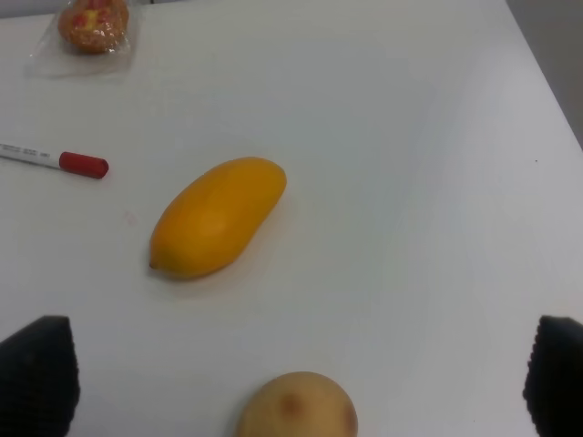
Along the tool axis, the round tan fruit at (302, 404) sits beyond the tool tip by 0.150 m.
